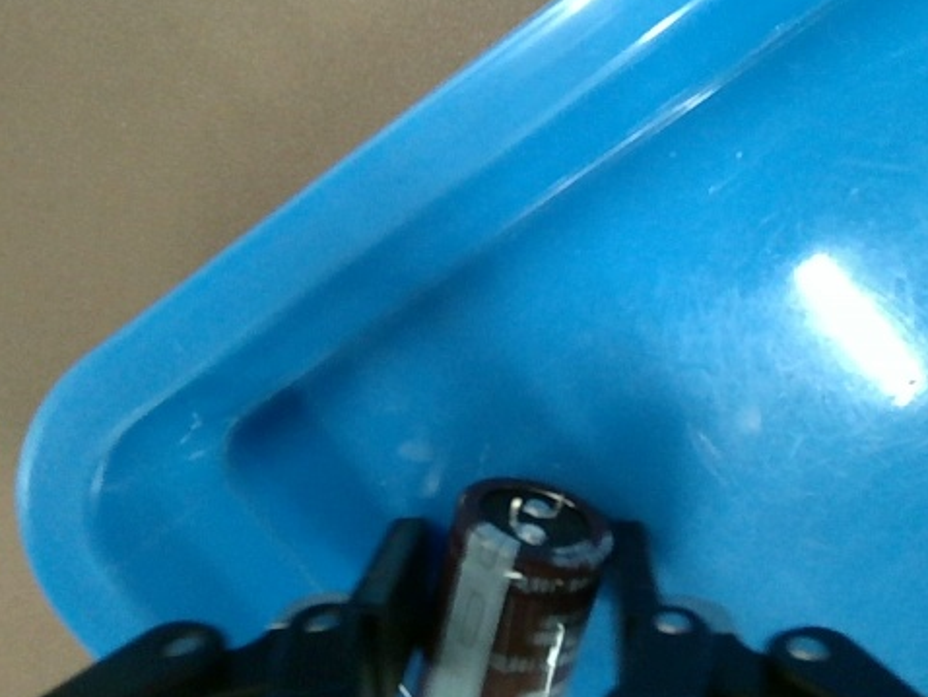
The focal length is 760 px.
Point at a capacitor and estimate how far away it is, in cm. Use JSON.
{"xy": [529, 548], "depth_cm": 13.0}
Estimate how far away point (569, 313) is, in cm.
14.7
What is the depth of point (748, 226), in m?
0.142
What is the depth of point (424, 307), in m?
0.148
